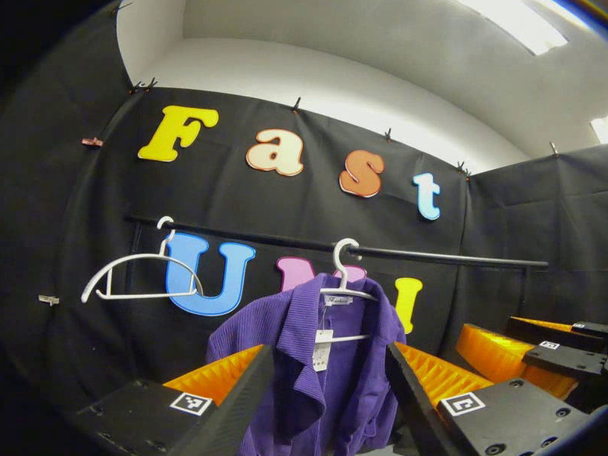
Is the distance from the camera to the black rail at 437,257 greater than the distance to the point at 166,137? No.
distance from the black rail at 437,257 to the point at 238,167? Approximately 0.791 m.
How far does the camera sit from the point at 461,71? Approximately 1.395 m.
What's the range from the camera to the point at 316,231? Approximately 0.910 m.
